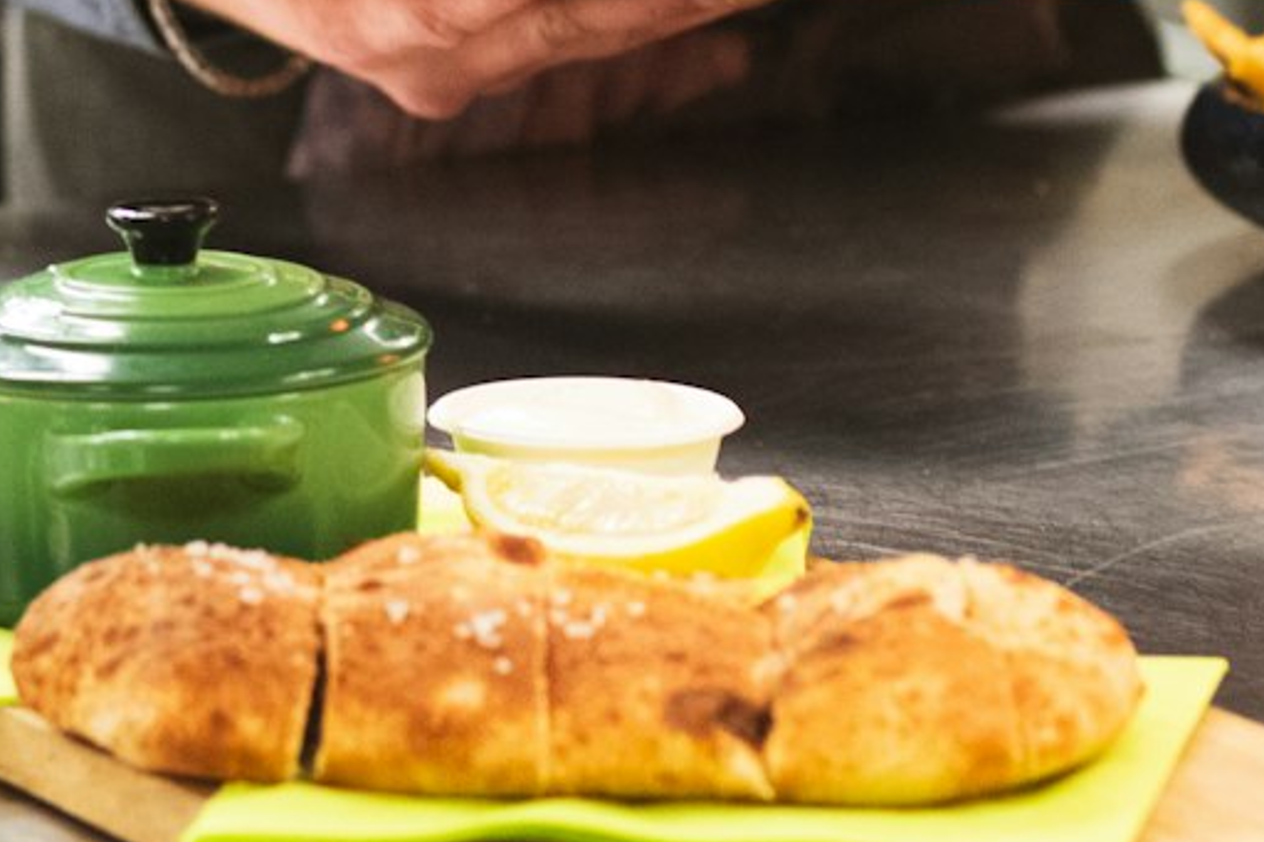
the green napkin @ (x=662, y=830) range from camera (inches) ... 48.5
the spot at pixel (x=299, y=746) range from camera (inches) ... 50.0
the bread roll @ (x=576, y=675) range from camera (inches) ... 49.7
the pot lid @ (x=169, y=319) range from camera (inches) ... 53.9
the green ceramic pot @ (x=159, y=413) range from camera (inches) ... 53.4
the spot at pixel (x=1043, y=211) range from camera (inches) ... 72.7
